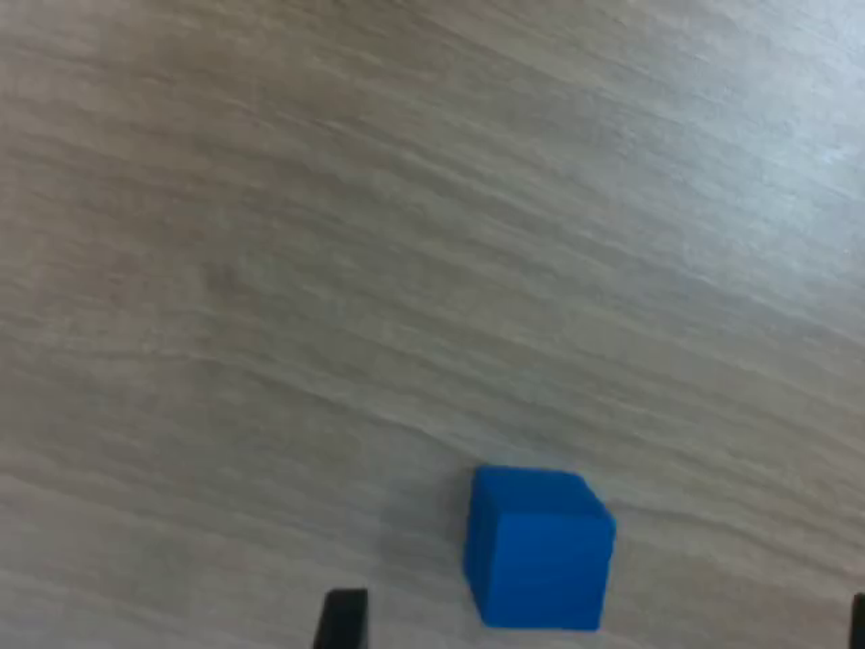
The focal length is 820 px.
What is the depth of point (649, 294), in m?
0.188
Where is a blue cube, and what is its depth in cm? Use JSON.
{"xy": [542, 533], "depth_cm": 16.8}
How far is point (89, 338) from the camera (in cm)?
17.2
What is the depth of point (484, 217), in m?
0.179
